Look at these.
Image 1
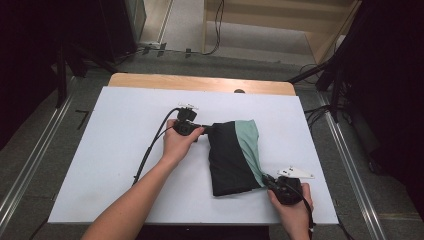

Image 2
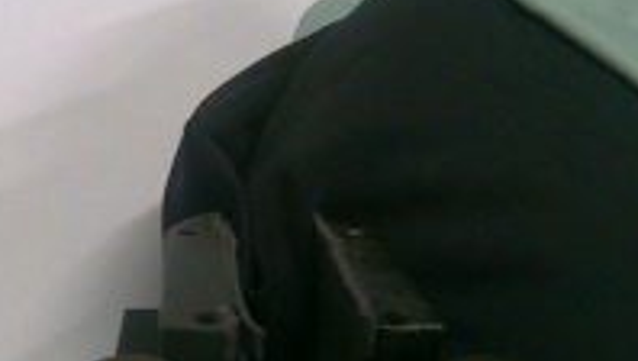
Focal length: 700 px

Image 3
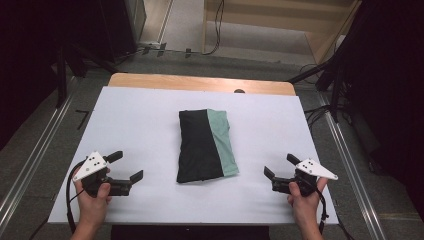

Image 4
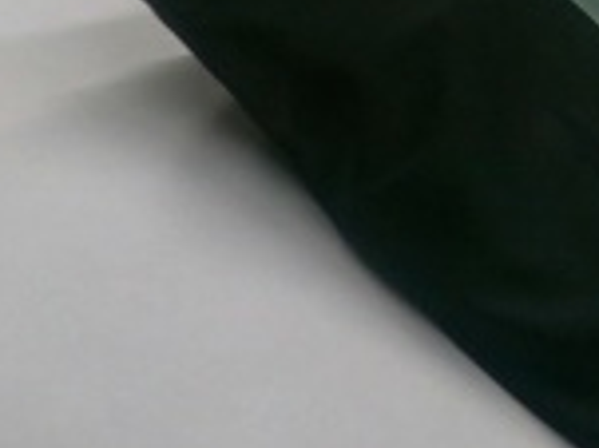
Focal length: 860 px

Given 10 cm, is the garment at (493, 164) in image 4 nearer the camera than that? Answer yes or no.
no
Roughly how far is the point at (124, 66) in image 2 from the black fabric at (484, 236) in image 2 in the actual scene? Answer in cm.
Close to 11.3 cm.
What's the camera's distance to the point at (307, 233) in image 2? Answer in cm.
Approximately 11.1 cm.
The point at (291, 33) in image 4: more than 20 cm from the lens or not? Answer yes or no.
yes
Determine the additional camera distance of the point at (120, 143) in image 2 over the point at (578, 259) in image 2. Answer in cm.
That's about 3.7 cm.
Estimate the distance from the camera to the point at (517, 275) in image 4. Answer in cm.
That's 24.6 cm.
